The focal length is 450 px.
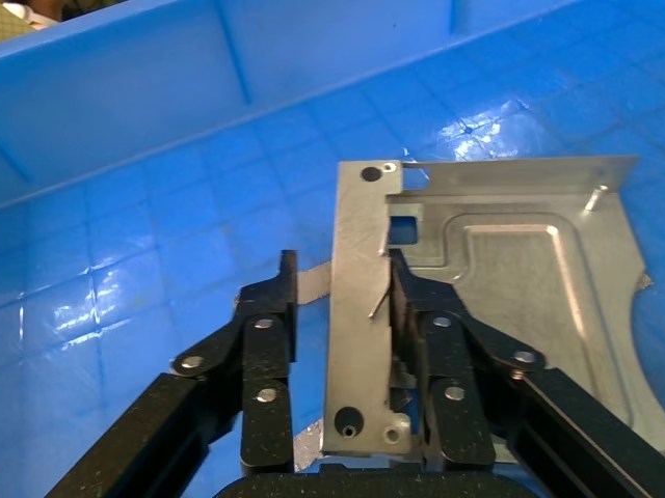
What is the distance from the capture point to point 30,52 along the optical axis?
246 mm

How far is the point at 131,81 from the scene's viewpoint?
0.280 m

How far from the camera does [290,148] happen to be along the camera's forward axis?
308mm

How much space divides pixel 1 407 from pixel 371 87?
304mm

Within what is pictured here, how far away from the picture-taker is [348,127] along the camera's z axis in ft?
1.030

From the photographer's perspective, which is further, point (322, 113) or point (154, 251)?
point (322, 113)

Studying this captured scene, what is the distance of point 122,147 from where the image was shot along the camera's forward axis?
31.2cm

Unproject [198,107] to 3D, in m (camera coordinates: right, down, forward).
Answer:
(-0.093, -0.099, 0.310)

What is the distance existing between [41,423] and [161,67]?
0.215 m

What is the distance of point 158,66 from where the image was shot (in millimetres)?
279

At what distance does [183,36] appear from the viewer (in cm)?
27.1

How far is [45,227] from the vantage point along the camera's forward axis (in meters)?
0.296

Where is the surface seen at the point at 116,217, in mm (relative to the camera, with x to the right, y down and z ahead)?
(-143, -21, 292)

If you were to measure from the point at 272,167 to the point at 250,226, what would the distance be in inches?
1.98

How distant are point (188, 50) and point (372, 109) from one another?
128 mm

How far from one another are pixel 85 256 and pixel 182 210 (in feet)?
0.217

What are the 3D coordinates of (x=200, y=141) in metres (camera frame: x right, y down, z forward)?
(-0.097, -0.078, 0.325)

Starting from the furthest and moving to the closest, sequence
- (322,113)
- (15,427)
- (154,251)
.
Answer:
1. (322,113)
2. (154,251)
3. (15,427)

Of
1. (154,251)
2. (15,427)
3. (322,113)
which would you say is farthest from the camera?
(322,113)

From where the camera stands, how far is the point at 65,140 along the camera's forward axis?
292 mm

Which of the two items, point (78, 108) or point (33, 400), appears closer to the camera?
point (33, 400)

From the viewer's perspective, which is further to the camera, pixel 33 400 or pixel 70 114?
pixel 70 114

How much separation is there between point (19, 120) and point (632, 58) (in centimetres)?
40.6
